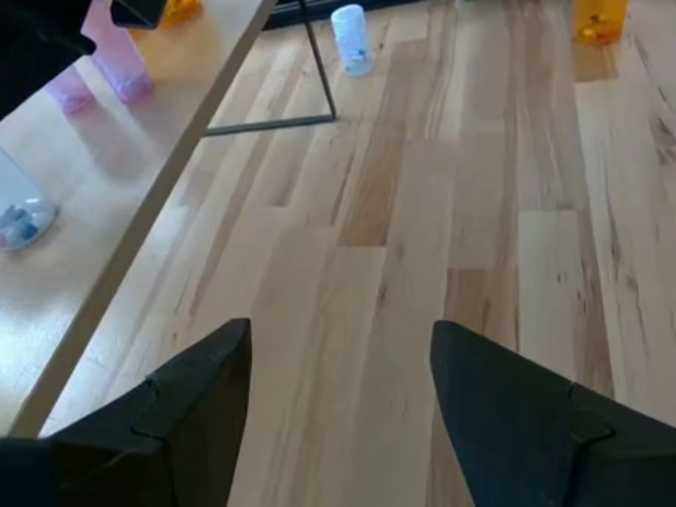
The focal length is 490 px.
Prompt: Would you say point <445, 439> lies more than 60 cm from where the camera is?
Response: No

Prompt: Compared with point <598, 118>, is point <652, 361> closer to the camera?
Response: Yes

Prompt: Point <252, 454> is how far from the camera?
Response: ~27.7 cm

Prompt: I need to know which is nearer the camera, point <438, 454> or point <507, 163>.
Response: Point <438, 454>

